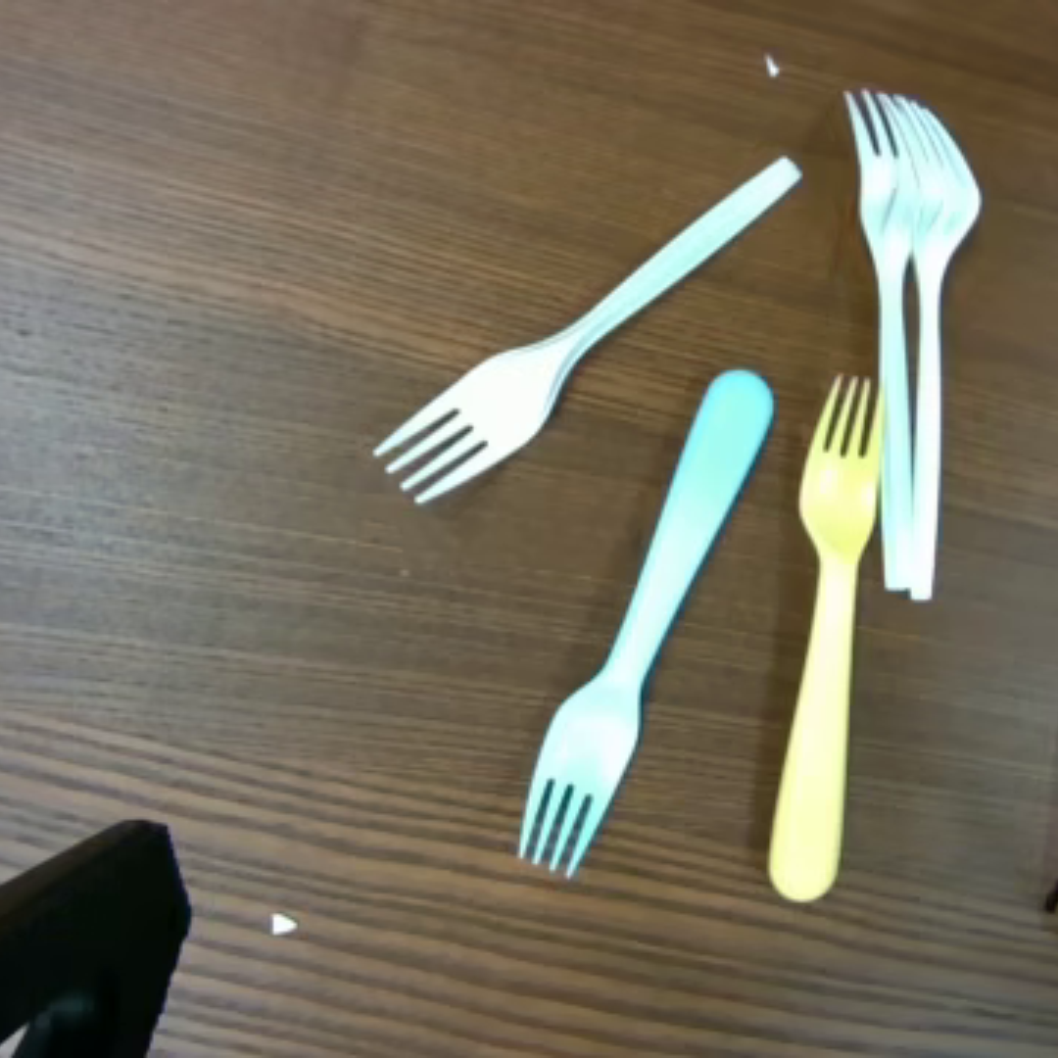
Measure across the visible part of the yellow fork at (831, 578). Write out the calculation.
True size ≈ 16.2 cm
Edges: (804, 901), (849, 380)
Size in pixels = sqrt((849 - 804)^2 + (901 - 380)^2) = 523 px
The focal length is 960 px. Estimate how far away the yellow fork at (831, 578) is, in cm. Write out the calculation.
Distance = focal length * true size / size in pixels = 960 * 16.2 / 523 = 29.7 cm
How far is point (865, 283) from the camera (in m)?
0.31
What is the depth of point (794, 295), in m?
0.31
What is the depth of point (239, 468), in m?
0.27
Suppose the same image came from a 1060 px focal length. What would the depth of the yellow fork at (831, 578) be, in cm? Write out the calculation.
Distance = focal length * true size / size in pixels = 1060 * 16.2 / 523 = 32.8 cm
